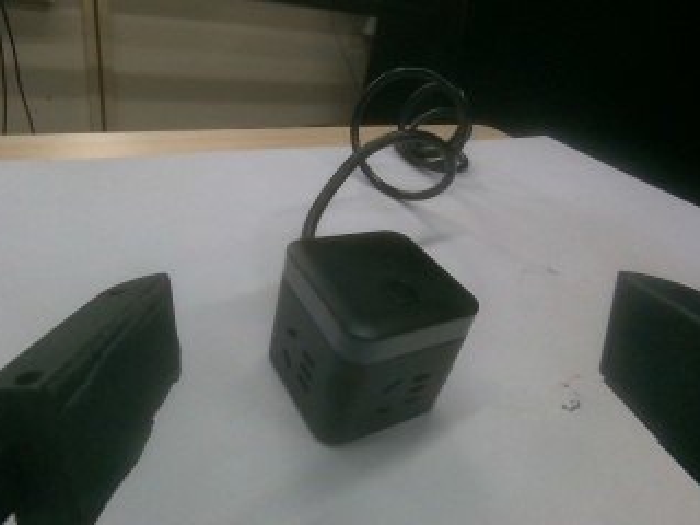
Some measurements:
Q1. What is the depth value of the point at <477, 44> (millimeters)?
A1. 1232 millimeters, roughly.

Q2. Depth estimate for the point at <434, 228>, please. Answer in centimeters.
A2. 35.1 centimeters from the camera.

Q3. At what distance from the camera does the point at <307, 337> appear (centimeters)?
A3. Looks like 17.3 centimeters.

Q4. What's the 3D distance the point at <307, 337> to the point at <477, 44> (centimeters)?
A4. Approximately 126.3 centimeters.

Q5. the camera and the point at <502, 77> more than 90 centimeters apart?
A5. yes

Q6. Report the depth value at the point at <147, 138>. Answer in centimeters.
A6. The point at <147, 138> sits about 41.8 centimeters away.

